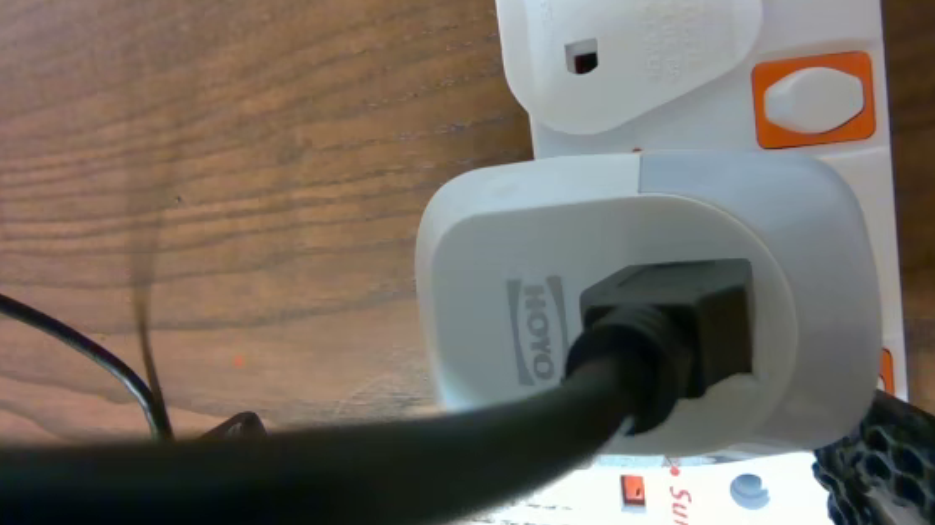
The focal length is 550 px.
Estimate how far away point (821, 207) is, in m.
0.071
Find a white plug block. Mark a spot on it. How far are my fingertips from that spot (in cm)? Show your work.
Where the fingertips would meet: at (520, 442), depth ≈ 9.5 cm
White plug block: at (630, 15), depth ≈ 10.0 cm
Ahead = object depth - fingertip depth = 10.0 - 9.5 = 0.5 cm
Right of the fingertips ≈ 2.0 cm
Down from the fingertips ≈ -7.7 cm
Distance = √(ahead² + right² + down²) = √(0.5² + 2.0² + (-7.7)²) = 8.0 cm
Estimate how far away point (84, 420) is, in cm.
20.9
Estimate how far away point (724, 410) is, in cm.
7.4
